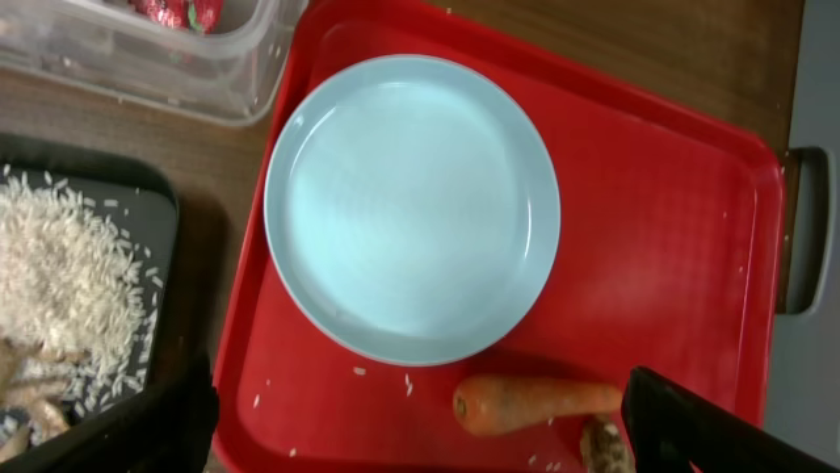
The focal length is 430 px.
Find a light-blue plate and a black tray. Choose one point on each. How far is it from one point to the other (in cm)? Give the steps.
Light-blue plate: at (410, 204), depth ≈ 27.3 cm
Black tray: at (162, 209), depth ≈ 23.2 cm
Offset in the image plane ≈ 13.5 cm
Depth offset = 27.3 − 23.2 = 4.1 cm
Distance = √(offset in the image plane² + depth offset²) = √(13.5² + 4.1²) = 14.1 cm
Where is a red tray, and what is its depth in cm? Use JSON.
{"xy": [656, 237], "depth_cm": 33.2}
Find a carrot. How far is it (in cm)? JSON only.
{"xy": [533, 404], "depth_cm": 25.9}
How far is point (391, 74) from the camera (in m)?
0.264
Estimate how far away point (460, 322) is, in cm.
27.4
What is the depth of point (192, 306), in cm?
23.6
